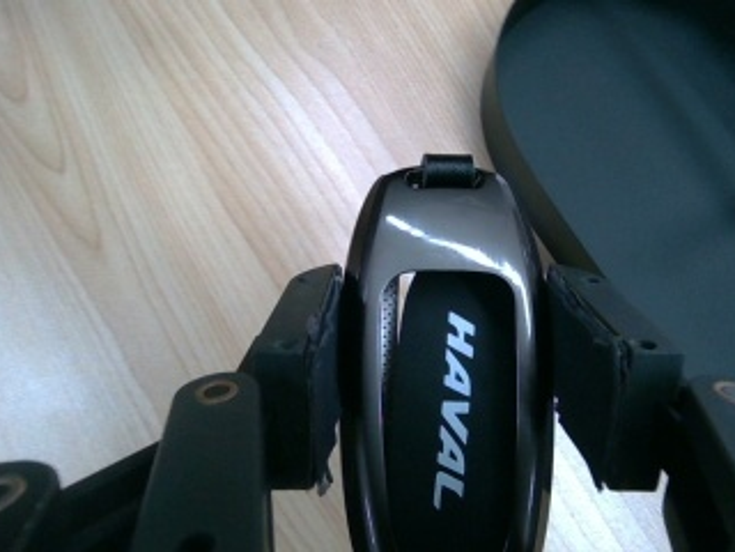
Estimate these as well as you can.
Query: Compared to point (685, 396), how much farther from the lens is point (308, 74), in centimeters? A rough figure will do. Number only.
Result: 17
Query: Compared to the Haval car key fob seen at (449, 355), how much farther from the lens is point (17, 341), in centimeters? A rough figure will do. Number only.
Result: 13
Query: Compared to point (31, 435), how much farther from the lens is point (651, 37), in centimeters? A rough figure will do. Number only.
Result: 4
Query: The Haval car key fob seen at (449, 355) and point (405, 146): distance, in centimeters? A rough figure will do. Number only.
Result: 16
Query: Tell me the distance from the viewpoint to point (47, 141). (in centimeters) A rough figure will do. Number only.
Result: 23
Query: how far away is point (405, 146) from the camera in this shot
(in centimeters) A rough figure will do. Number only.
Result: 23
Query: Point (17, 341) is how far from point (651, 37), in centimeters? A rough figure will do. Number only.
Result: 32
